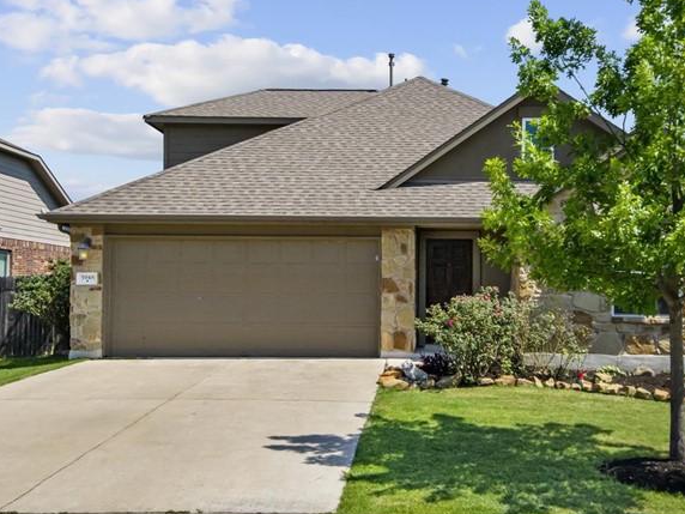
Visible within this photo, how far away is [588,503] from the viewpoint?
258 inches

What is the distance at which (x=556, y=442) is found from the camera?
861cm

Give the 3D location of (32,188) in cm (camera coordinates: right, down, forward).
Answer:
(-1005, -226, 2637)

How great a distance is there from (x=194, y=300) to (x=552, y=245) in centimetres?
917

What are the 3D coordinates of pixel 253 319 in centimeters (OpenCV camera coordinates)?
(-165, 115, 1502)

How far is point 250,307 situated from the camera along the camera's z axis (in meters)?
15.0

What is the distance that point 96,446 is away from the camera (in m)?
8.65

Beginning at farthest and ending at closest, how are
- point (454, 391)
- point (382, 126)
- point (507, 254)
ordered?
point (382, 126) > point (454, 391) > point (507, 254)

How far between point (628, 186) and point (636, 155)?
0.48 metres

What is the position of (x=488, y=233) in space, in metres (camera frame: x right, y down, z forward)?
(2.69, -0.44, 14.39)

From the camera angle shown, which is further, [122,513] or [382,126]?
[382,126]

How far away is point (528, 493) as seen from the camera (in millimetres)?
6833

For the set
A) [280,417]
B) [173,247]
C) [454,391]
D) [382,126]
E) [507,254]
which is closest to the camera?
[507,254]

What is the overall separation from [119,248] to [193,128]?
602 centimetres

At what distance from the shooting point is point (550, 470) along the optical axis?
24.6 feet

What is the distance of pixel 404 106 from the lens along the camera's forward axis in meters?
19.7

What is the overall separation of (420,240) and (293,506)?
9.00 metres

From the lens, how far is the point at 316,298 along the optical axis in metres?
14.9

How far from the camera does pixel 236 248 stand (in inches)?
594

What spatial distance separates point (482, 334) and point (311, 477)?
5.72 metres

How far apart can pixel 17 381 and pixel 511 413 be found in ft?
24.6

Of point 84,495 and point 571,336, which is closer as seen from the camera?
point 84,495

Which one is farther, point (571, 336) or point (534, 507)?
point (571, 336)
